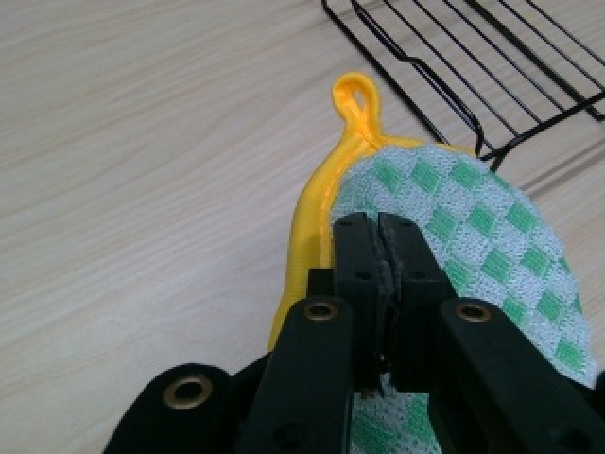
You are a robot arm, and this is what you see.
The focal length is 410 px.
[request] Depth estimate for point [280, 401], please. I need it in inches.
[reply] Maybe 2.1in.
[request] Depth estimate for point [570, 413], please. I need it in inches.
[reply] Maybe 1.9in.
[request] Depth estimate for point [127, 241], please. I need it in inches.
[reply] Maybe 9.5in.
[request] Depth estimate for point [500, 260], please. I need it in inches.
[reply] Maybe 5.1in.
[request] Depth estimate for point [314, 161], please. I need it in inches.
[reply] Maybe 10.2in.
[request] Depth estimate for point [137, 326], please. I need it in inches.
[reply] Maybe 8.7in.
